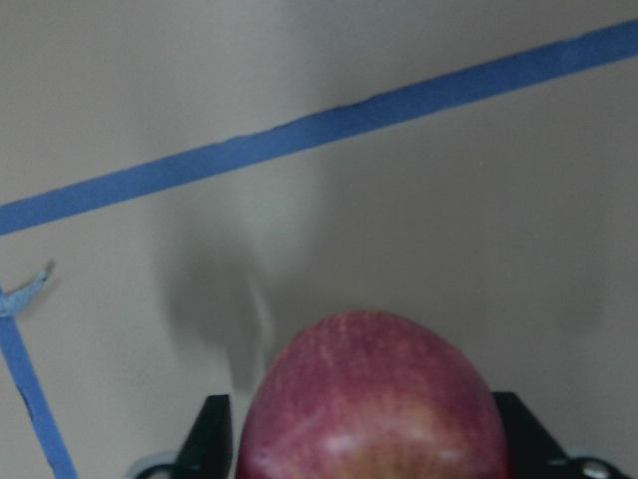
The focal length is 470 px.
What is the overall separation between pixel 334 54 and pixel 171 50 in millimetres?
49

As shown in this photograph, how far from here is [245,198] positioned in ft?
0.51

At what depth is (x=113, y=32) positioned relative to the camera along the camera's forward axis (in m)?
0.14

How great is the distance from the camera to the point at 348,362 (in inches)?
5.07

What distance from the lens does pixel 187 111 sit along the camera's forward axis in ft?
0.48

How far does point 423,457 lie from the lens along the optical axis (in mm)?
115

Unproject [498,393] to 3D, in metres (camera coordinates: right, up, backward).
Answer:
(0.051, -0.046, -0.139)

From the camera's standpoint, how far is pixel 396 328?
14.0 cm

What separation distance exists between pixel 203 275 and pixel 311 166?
2.13 inches

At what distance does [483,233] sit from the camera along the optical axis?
15.4cm

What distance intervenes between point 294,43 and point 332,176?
42 mm

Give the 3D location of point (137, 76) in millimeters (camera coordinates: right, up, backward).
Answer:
(-59, 50, -144)

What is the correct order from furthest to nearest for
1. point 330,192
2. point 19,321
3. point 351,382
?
1. point 19,321
2. point 330,192
3. point 351,382

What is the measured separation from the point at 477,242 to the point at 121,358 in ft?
0.45

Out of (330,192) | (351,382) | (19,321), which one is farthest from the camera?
(19,321)

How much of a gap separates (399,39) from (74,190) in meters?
0.12

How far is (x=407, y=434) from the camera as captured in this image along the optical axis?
0.12 metres

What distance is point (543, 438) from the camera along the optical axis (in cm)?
11.6

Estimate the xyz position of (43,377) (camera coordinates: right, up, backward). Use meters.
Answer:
(-0.112, -0.054, -0.183)

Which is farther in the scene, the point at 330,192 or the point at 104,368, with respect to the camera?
the point at 104,368

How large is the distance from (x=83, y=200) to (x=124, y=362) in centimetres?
6.4

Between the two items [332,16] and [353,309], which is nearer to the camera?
[332,16]

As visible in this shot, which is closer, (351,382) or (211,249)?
(351,382)
